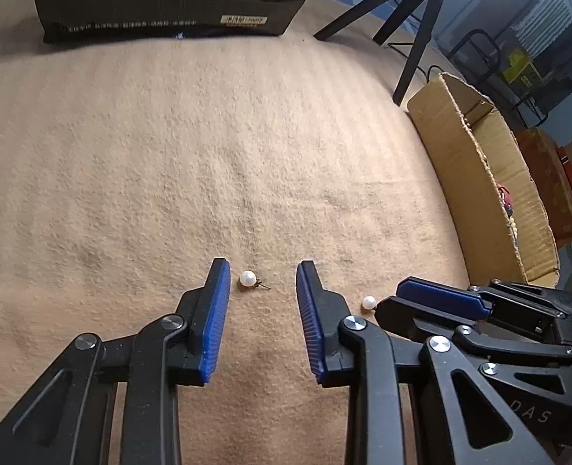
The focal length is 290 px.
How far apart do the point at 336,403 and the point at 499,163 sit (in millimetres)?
378

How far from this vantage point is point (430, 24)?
0.732ft

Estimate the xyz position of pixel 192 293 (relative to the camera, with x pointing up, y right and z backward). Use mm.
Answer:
(-22, -33, -97)

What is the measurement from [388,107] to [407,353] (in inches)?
10.74

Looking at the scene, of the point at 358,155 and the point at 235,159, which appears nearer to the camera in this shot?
the point at 235,159

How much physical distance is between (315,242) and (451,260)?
0.480 ft

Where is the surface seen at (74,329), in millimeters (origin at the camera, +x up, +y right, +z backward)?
(-52, -100, -107)

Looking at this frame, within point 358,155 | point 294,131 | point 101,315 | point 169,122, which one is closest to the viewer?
point 101,315

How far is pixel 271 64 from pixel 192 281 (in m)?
0.193

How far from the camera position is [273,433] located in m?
0.131

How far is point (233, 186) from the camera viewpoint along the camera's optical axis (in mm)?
168

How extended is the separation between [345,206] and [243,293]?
0.096 m

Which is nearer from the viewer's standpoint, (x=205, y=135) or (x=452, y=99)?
(x=205, y=135)

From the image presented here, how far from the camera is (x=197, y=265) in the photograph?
0.145 metres

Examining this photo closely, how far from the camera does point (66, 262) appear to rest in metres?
0.114

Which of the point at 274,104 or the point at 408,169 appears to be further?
the point at 408,169

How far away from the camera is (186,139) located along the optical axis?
0.539 feet

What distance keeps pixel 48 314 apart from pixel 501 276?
32.2cm

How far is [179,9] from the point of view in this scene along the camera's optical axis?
0.532 ft

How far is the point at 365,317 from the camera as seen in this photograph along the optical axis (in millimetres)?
177

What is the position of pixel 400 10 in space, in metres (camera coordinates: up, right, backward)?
(0.277, 0.158, -0.268)

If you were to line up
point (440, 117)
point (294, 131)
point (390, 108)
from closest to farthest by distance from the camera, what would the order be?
point (294, 131) < point (440, 117) < point (390, 108)

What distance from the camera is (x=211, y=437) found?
0.118 m
